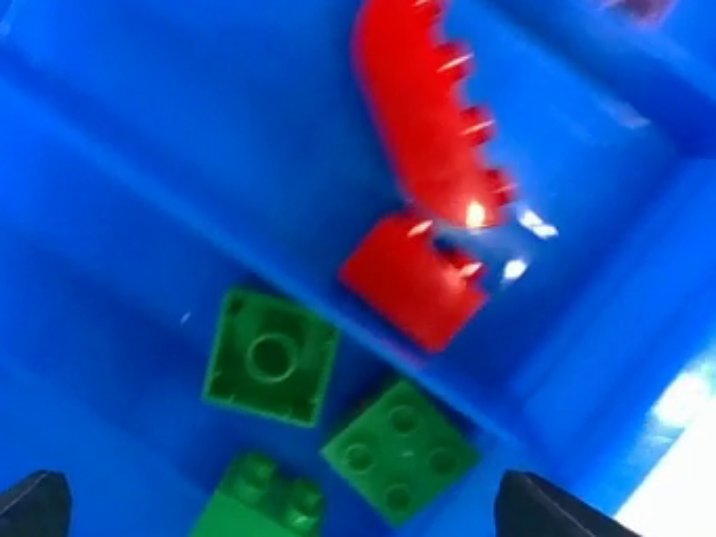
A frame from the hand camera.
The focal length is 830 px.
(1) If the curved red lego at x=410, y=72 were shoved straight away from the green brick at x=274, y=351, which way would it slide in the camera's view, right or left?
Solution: right
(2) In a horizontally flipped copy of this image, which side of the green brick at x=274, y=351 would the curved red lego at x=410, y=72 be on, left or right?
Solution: left
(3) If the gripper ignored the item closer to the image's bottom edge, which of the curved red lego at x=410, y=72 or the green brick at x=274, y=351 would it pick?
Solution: the curved red lego
